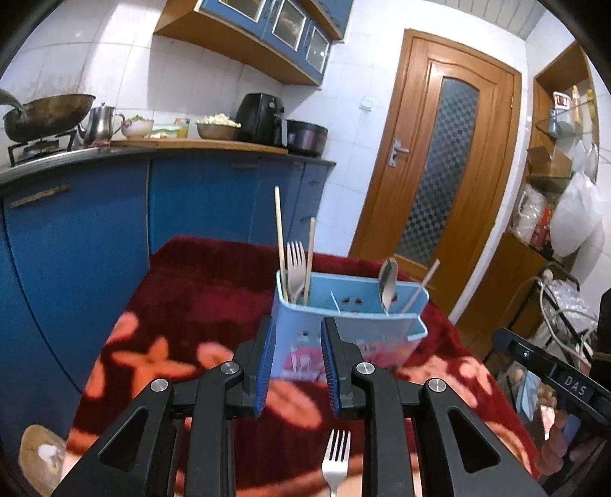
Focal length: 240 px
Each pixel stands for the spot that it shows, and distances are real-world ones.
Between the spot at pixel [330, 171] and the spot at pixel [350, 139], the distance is 10.3 in.
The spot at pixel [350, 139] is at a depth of 53.7 in.
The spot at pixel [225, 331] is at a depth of 11.4 in.
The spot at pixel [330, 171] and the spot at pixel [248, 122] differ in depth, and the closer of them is the spot at pixel [248, 122].
